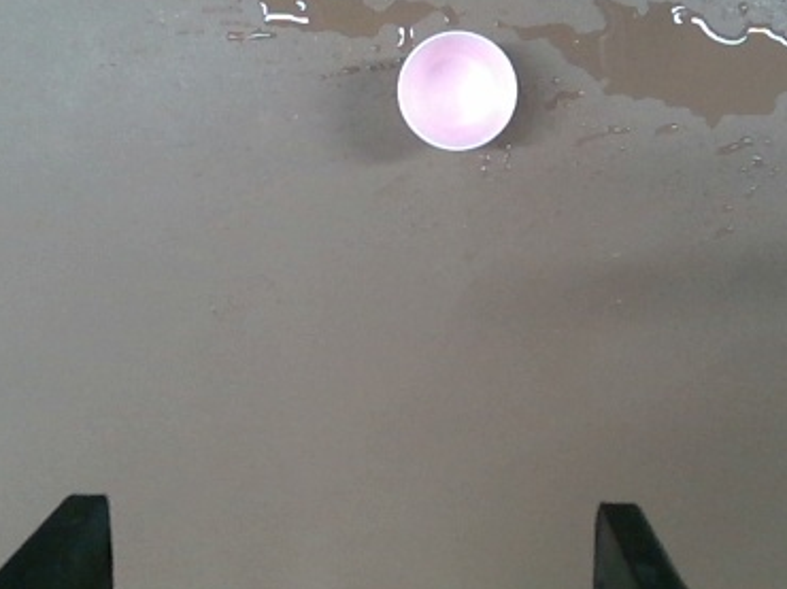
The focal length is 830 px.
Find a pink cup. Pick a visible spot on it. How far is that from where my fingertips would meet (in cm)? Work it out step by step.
Where the fingertips would meet: pixel (354, 548), depth ≈ 16.4 cm
Pink cup: pixel (458, 83), depth ≈ 56.6 cm
Ahead = object depth - fingertip depth = 56.6 - 16.4 = 40.2 cm
Right of the fingertips ≈ 4.6 cm
Down from the fingertips ≈ -16.7 cm
Straight-line distance = sqrt(ahead^2 + right^2 + down^2) = sqrt(40.2^2 + 4.6^2 + (-16.7)^2) = 43.8 cm
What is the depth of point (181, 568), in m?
0.684
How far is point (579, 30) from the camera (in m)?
0.607
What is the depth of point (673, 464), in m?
0.666
